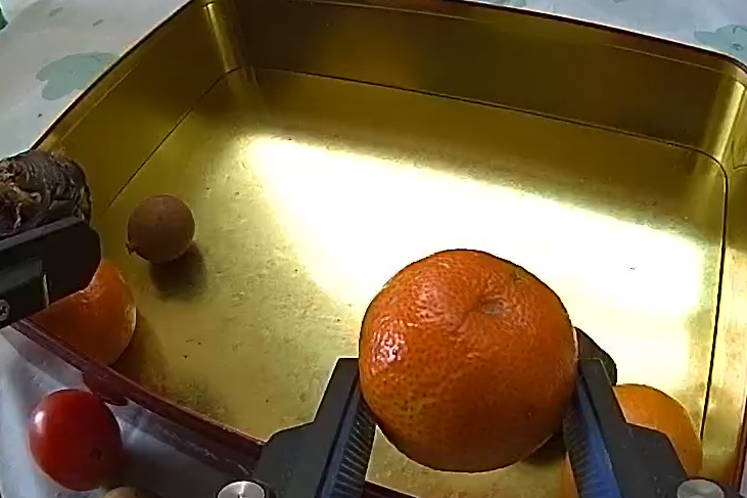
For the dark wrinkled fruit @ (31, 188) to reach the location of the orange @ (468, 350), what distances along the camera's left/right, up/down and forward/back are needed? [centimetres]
Right by 11.2 cm, then down by 2.8 cm, then back by 3.4 cm.
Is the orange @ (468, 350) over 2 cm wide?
Yes.
